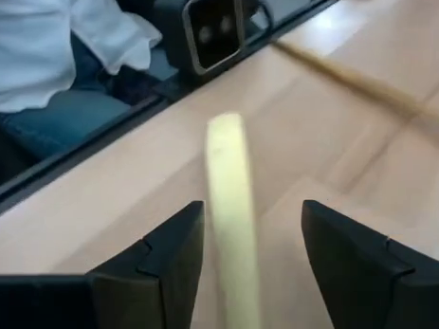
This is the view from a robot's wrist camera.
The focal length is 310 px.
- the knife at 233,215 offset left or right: Left: 0.6 centimetres.
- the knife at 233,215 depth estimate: 12.3 centimetres.
